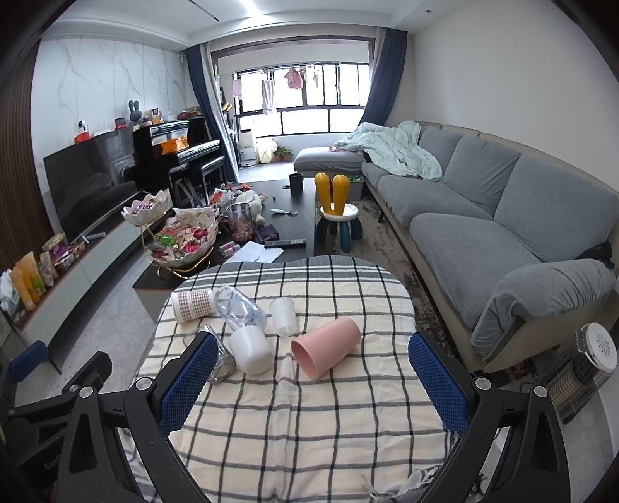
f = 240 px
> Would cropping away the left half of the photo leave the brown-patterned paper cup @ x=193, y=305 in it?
no
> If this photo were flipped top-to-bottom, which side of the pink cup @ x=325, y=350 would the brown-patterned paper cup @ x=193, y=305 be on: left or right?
left
